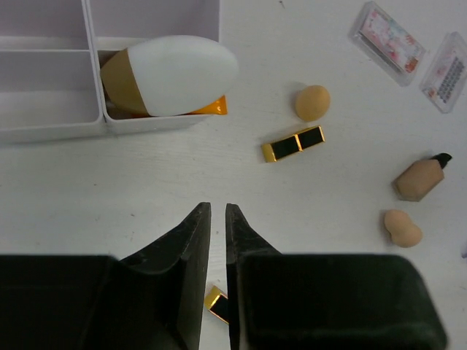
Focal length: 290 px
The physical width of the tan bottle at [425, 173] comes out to 4.2 centimeters.
